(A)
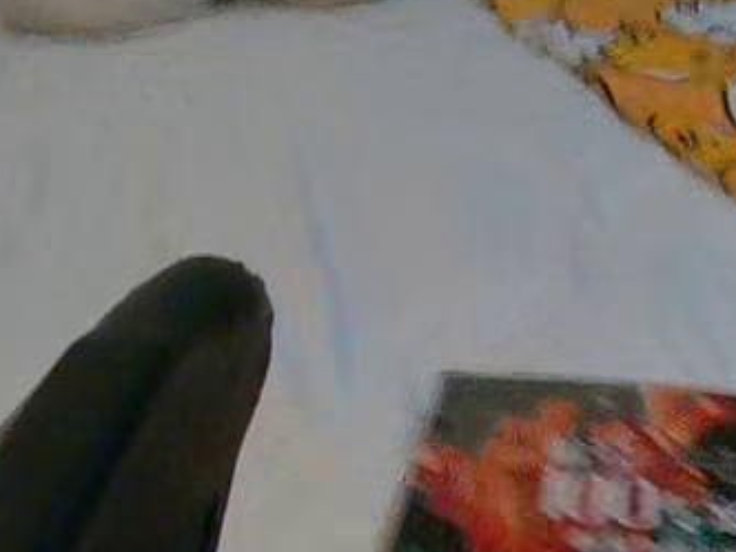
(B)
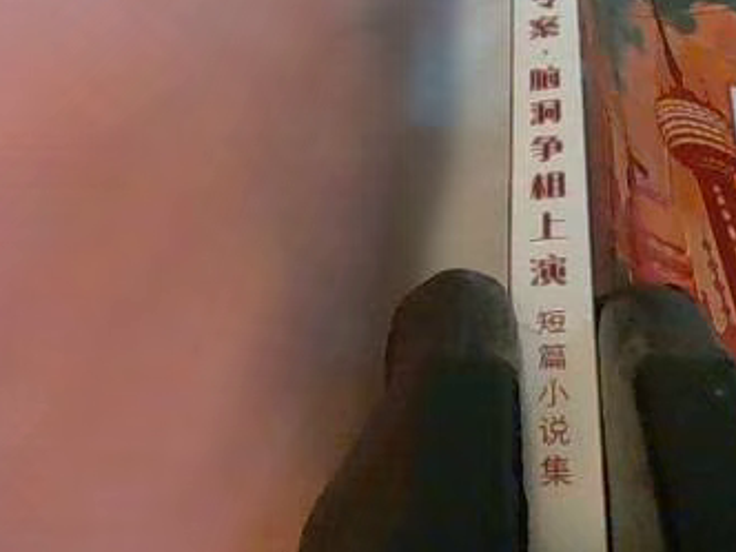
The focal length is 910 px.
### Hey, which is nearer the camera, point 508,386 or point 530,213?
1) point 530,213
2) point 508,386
2)

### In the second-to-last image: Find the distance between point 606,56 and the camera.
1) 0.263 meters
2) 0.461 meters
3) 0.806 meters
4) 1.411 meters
3)

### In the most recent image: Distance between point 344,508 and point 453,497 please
0.008 meters

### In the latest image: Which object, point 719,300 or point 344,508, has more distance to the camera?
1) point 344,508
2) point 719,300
2)

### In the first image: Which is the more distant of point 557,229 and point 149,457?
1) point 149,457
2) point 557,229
2)

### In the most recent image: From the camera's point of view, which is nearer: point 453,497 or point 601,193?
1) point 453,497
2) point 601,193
1)

